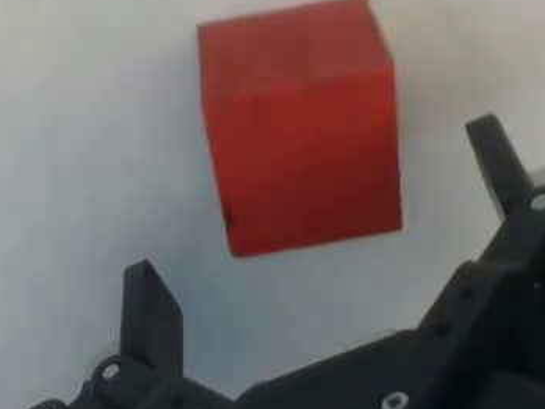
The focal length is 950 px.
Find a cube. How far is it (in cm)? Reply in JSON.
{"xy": [301, 119], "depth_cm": 23.9}
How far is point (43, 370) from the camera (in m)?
0.36
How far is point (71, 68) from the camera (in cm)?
28.6
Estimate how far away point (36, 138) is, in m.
0.30
